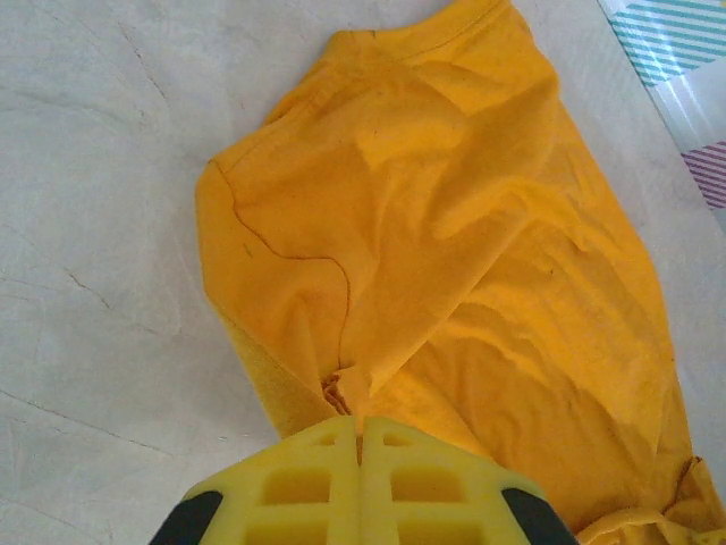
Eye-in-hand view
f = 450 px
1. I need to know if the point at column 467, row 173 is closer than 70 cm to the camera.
Yes.
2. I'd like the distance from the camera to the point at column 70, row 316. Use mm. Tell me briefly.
Measured from the camera, the point at column 70, row 316 is 199 mm away.
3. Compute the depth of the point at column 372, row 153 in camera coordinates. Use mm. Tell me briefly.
Measured from the camera, the point at column 372, row 153 is 273 mm away.
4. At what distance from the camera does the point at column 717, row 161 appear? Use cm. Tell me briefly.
In camera coordinates, the point at column 717, row 161 has a depth of 47.9 cm.
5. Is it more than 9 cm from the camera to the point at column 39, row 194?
Yes.
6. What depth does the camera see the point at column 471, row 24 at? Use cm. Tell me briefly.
The estimated depth of the point at column 471, row 24 from the camera is 31.2 cm.
